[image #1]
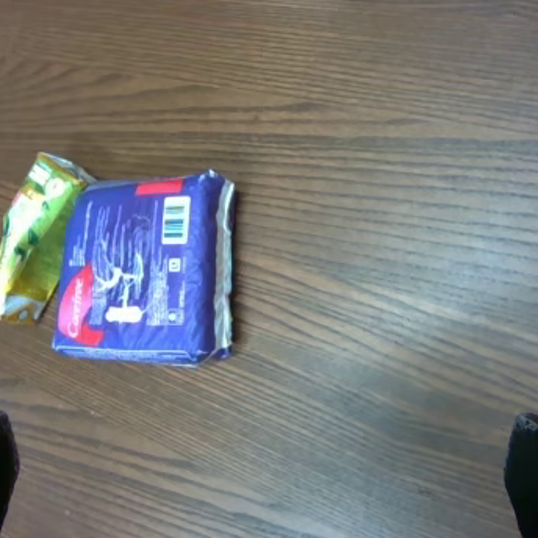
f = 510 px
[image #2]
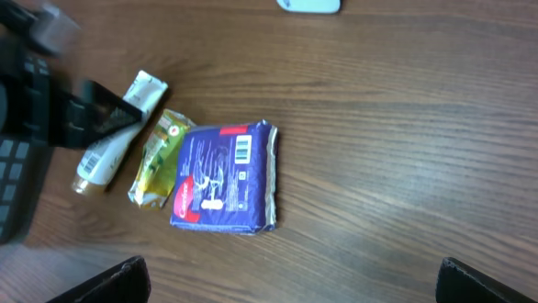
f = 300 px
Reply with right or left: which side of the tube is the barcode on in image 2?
right
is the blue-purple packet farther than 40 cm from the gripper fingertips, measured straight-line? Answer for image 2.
no
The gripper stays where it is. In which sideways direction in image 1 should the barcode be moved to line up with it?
right
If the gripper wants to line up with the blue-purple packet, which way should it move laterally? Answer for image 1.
left
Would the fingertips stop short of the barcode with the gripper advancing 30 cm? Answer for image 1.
no
